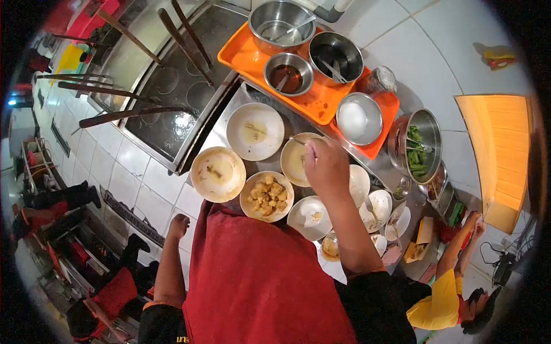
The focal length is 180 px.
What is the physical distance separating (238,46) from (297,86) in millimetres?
194

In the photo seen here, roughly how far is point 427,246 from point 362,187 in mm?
778

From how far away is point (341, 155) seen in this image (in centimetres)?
30.5

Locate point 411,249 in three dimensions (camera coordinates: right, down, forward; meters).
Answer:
(0.797, 0.437, 0.698)

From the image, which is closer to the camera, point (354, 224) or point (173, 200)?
point (354, 224)

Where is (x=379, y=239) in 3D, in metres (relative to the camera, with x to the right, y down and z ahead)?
(0.462, 0.286, 0.617)

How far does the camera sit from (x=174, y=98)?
48.6cm

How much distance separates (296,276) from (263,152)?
1.098 feet

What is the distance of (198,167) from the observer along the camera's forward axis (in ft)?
1.57

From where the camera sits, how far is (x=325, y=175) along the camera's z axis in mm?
310

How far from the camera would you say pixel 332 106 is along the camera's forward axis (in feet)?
1.39

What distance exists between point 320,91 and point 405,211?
0.60 meters

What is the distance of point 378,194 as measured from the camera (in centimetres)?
59.0

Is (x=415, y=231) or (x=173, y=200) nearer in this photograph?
(x=415, y=231)

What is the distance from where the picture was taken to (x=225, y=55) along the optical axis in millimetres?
376

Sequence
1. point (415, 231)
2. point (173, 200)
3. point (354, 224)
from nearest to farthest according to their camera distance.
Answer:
point (354, 224) → point (415, 231) → point (173, 200)

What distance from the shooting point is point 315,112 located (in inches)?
16.50

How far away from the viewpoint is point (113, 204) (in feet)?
4.16

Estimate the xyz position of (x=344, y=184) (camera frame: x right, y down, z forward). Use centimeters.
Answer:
(13.5, 2.2, 31.2)

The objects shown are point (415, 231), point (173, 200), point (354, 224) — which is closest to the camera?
point (354, 224)

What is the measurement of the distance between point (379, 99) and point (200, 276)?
2.079 feet

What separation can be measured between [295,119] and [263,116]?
9.9cm
